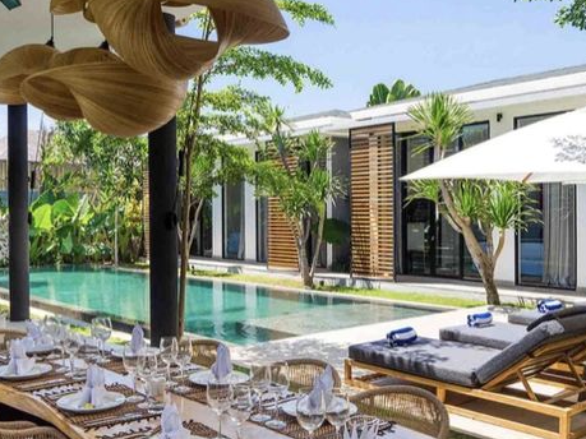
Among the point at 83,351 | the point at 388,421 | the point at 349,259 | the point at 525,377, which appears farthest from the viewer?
the point at 349,259

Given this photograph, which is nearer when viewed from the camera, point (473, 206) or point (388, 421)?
point (388, 421)

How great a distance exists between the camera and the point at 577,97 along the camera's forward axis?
1176cm

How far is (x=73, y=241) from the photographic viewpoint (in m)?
18.2

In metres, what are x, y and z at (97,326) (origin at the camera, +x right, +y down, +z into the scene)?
(-1.14, 0.62, 3.97)

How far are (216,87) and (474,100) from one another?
18.3ft

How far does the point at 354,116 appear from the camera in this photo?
14567mm

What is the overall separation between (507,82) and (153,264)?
26.6 ft

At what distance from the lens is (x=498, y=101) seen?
12.2 m

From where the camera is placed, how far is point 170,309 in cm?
633

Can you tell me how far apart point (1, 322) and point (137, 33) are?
356 cm

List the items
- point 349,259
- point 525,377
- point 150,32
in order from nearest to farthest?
1. point 150,32
2. point 525,377
3. point 349,259

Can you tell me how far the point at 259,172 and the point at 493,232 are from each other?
15.3ft

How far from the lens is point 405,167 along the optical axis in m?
14.4

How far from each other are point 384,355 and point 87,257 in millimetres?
14542

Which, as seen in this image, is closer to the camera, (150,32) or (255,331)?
(150,32)

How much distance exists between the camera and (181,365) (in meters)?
3.46

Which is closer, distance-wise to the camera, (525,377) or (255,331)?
(525,377)

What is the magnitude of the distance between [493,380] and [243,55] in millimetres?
4580

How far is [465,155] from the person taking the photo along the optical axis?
648 cm

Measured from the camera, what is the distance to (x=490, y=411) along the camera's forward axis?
18.1 ft

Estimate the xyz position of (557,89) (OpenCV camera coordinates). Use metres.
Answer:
(4.26, -2.10, 11.37)

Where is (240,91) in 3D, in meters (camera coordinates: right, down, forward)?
(-0.67, -1.64, 8.79)
